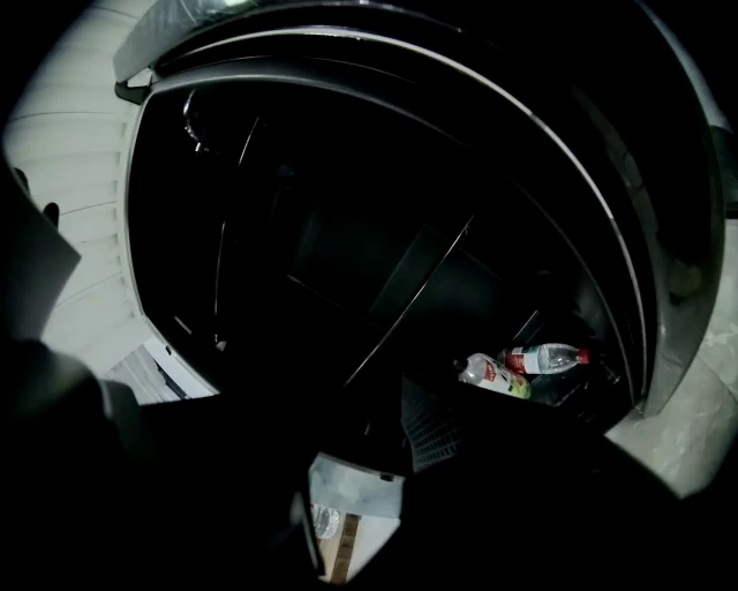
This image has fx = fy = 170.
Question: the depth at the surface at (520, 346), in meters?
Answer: 0.338 m

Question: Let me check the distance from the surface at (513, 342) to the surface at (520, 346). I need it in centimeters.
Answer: 7.4 cm

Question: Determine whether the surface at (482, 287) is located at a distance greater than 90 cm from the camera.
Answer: no

